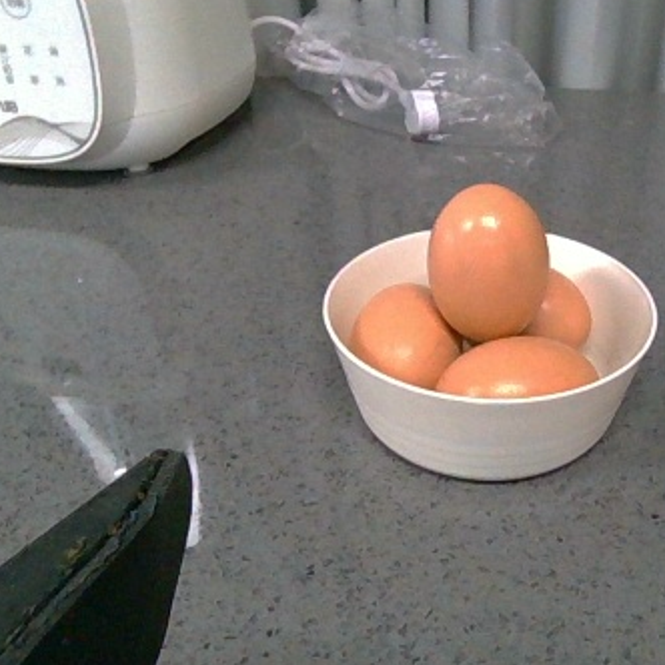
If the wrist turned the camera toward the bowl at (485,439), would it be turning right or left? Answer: right
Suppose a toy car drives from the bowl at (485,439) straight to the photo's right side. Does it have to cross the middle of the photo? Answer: no
